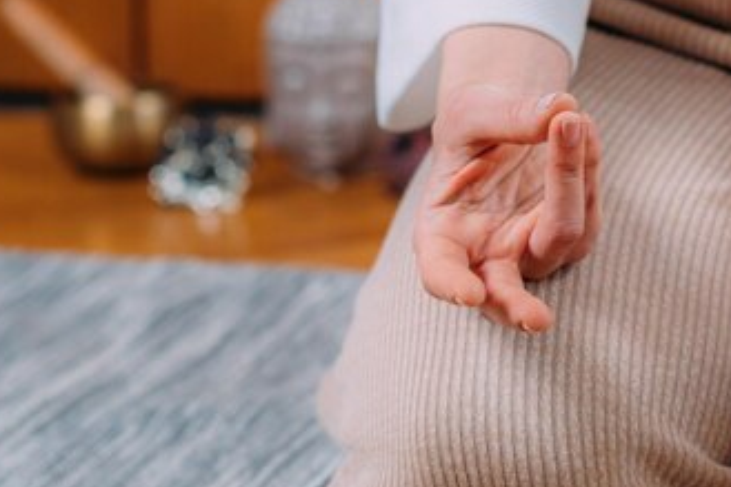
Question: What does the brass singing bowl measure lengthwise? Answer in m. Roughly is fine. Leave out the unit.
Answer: 0.1

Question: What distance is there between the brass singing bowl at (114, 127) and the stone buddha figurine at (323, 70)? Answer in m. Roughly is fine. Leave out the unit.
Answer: 0.2

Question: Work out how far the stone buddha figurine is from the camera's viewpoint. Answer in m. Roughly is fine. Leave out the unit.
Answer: 2.6

